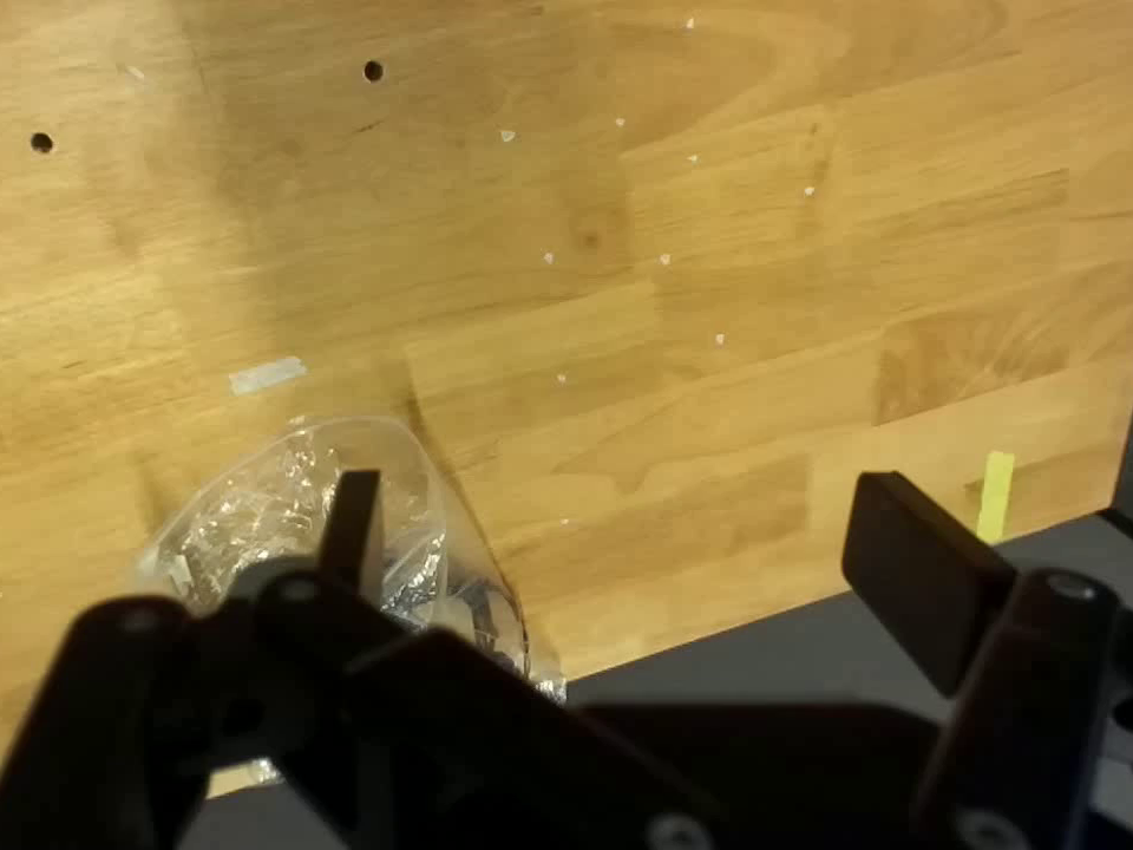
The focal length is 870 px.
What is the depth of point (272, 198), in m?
0.437
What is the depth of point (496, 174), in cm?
45.7
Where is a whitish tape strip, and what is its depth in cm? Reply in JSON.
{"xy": [273, 373], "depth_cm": 47.9}
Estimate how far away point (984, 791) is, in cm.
7.2
